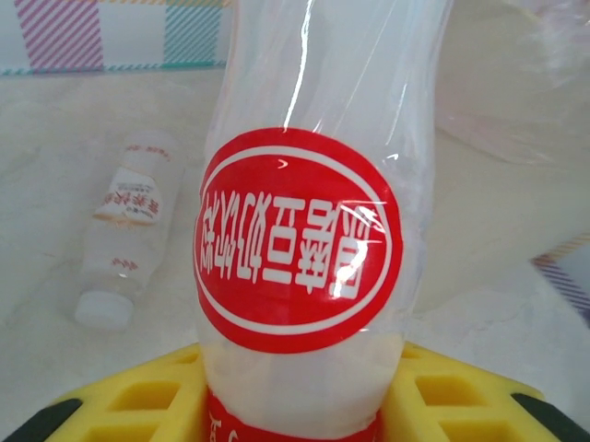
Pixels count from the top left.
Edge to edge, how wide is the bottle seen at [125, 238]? 0.063 m
